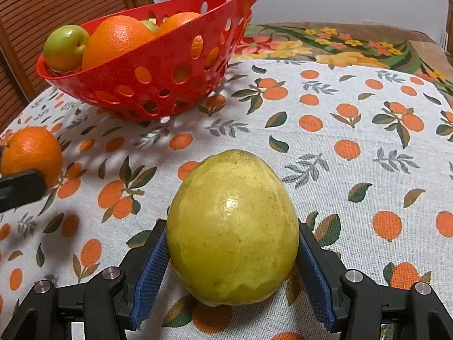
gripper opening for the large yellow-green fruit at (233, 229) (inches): 2.1
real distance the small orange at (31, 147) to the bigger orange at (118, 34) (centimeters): 12.5
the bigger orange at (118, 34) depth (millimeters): 179
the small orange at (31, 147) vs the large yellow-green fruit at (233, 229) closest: large yellow-green fruit
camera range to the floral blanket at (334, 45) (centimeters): 94.1
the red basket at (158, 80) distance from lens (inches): 6.8
